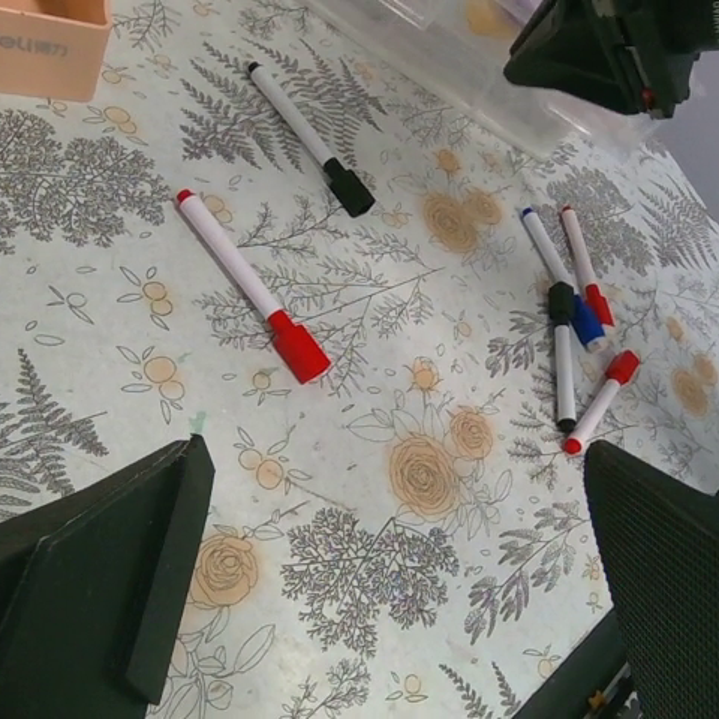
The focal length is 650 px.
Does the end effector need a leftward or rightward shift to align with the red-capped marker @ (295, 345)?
left

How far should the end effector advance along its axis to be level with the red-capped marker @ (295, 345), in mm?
111

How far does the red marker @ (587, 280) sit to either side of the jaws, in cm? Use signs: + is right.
13.1

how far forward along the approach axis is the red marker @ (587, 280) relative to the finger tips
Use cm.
25.3

